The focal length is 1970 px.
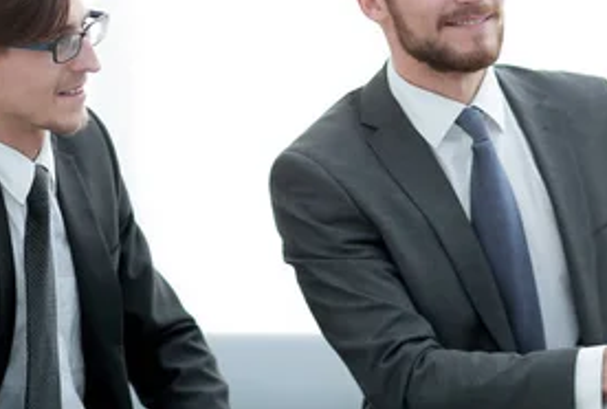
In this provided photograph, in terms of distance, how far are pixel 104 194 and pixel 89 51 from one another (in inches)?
10.8

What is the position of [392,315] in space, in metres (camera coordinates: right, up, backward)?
(0.15, -0.19, -3.29)

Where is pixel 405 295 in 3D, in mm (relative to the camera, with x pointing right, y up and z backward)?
(173, -155, -3344)

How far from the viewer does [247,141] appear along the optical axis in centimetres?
577

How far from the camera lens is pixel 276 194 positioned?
351cm

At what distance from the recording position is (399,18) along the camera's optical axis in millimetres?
3565

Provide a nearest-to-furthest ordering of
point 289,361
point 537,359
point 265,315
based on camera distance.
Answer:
1. point 537,359
2. point 289,361
3. point 265,315

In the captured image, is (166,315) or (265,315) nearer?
(166,315)

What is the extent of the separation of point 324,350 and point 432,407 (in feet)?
2.38

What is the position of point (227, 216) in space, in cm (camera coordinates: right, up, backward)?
(-22, -3, -576)

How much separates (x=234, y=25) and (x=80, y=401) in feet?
8.23

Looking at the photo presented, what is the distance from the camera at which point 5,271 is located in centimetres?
332

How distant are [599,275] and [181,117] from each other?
2.55 metres

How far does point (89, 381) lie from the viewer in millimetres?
3484

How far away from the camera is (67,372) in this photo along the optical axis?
3420 millimetres

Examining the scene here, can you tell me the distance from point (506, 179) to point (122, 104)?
2.49 metres

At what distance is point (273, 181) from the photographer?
11.6ft

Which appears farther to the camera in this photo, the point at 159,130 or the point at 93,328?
the point at 159,130

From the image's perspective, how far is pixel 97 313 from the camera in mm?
3444

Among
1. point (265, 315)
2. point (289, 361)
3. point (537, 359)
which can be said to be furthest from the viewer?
point (265, 315)

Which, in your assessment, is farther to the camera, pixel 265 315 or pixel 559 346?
pixel 265 315

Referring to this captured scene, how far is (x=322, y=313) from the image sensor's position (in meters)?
3.42

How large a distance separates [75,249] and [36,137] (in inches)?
8.1
